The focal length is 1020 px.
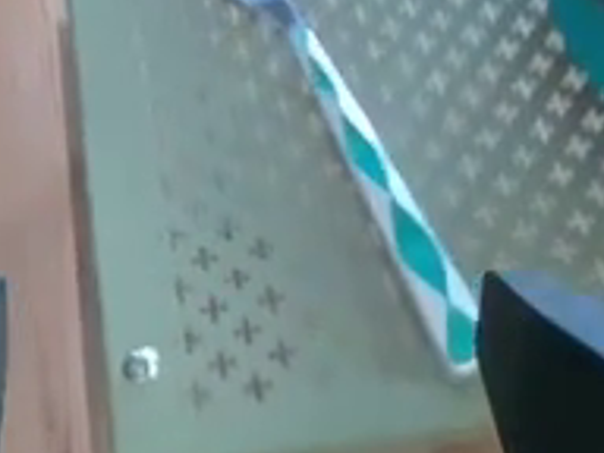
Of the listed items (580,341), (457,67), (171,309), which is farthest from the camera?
(457,67)

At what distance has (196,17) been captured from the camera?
330mm

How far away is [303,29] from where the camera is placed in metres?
0.322

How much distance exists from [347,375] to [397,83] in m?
0.097

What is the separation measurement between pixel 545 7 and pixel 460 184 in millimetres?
75

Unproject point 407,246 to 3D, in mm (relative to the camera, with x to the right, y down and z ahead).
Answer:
(27, 5, 276)

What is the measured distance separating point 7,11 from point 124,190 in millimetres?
281

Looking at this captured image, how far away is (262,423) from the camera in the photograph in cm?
26.1

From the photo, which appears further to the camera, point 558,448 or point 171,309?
point 171,309

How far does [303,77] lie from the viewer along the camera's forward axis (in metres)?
0.314

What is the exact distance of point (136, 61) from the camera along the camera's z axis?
320mm

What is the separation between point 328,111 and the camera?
0.990 ft

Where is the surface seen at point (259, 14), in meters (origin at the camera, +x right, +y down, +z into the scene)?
(-0.014, -0.069, 0.329)

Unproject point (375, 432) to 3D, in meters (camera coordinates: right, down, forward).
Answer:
(0.017, 0.050, 0.260)

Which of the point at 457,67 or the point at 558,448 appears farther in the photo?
the point at 457,67

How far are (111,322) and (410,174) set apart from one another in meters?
0.095

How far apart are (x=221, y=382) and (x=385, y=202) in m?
0.065

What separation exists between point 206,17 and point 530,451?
251mm

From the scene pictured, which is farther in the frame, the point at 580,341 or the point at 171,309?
the point at 171,309

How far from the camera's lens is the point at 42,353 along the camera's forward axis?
0.432m

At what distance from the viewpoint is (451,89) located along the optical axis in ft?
1.034

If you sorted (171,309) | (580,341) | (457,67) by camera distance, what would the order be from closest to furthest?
(580,341) → (171,309) → (457,67)

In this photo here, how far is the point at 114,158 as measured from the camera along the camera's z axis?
0.988ft
